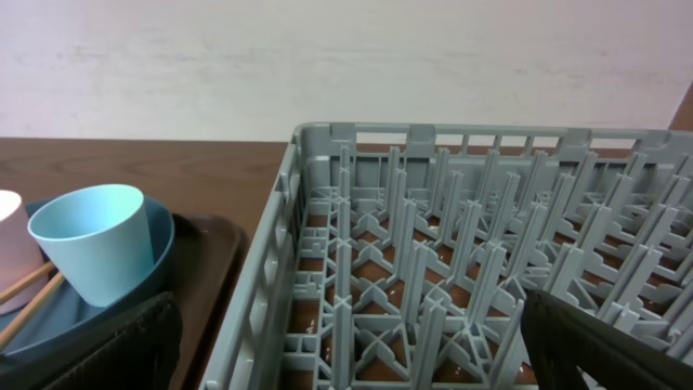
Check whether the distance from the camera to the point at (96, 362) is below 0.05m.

no

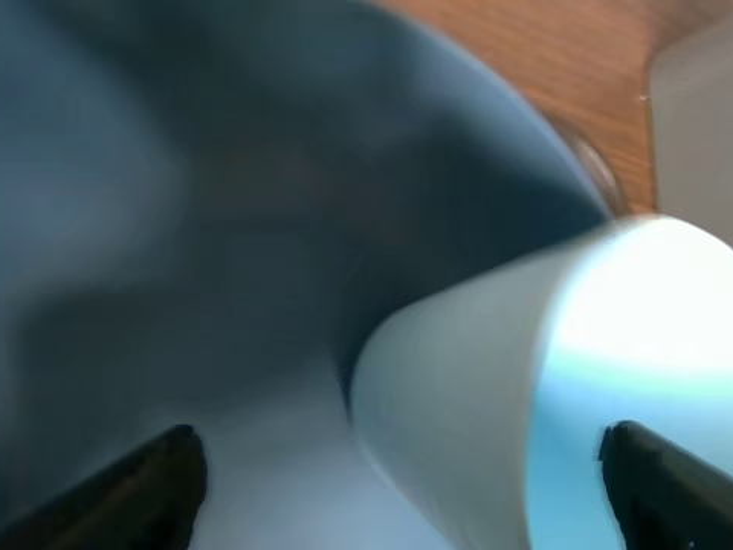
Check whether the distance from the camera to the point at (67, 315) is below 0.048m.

no

